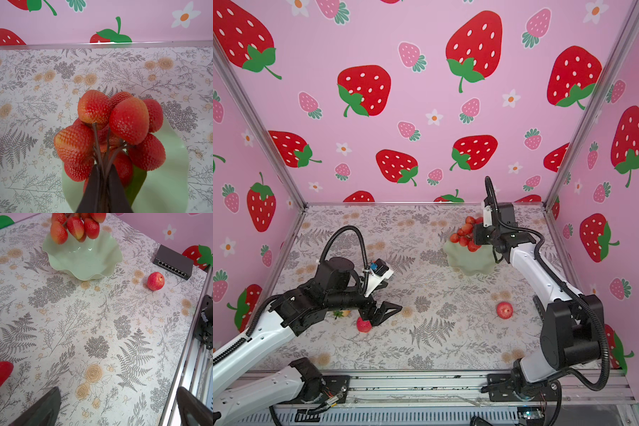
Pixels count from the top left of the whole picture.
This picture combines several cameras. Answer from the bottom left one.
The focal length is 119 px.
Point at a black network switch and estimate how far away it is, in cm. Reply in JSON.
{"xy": [173, 262], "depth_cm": 48.1}
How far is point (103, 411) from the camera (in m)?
0.253
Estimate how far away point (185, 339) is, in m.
0.366
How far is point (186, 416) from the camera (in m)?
0.080
